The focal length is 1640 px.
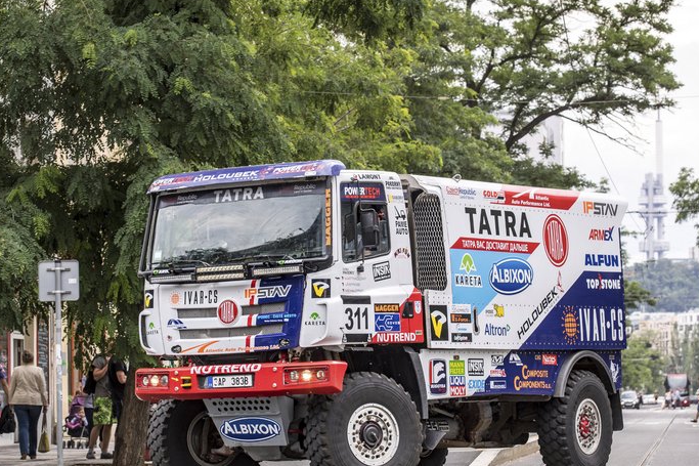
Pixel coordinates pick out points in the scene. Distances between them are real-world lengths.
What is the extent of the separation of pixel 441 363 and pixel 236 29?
6728mm

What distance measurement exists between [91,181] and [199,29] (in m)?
2.32

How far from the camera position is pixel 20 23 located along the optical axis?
1983 cm

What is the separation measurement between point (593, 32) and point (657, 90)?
2.38 metres

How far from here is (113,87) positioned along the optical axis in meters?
19.4

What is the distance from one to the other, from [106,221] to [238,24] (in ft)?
10.9

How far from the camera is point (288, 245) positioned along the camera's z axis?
15.4 m

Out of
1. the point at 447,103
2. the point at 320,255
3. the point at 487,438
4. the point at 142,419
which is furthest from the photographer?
the point at 447,103

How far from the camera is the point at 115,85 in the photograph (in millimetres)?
19299

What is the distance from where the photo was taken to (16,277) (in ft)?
62.8

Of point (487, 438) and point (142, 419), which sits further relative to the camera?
point (142, 419)

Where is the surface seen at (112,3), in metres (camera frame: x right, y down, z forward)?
(-3.07, -2.96, 21.24)

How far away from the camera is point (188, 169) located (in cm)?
1984

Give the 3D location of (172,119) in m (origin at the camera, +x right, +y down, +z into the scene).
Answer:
(-2.17, -1.39, 20.19)

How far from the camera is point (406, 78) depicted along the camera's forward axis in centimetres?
3825

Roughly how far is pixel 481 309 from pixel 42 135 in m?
6.69

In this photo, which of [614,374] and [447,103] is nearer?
[614,374]

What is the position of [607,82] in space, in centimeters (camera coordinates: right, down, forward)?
(703, -410, 4487)

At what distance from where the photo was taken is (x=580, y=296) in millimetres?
18209

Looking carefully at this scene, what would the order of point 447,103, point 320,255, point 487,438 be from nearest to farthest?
point 320,255
point 487,438
point 447,103

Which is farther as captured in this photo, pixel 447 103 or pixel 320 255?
pixel 447 103

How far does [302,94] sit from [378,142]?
6.15 metres

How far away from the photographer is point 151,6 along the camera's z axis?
20.9 meters
